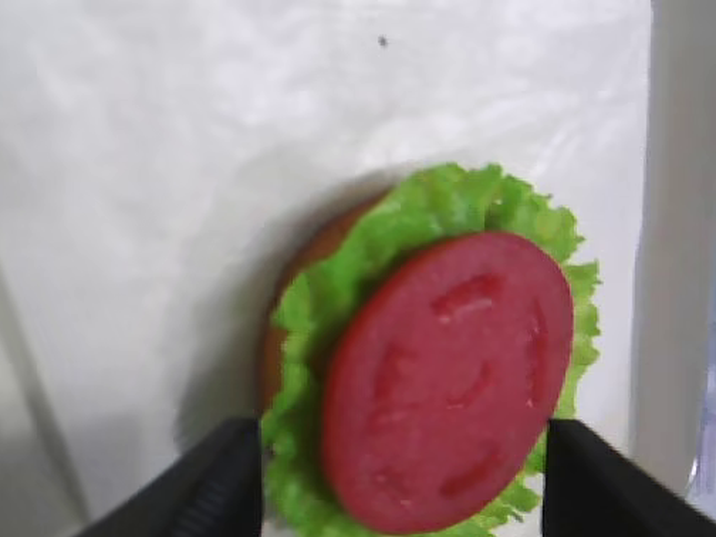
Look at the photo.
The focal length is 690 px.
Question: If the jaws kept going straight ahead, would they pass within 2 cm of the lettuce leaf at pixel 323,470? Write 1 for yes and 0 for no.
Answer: 0

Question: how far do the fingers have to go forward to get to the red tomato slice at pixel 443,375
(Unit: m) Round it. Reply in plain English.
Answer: In the pointing direction, the distance still to close between the jaws and the red tomato slice at pixel 443,375 is 0.05 m.

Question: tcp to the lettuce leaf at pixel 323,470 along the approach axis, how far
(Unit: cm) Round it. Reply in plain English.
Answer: The axial distance from the jaws to the lettuce leaf at pixel 323,470 is 4 cm.

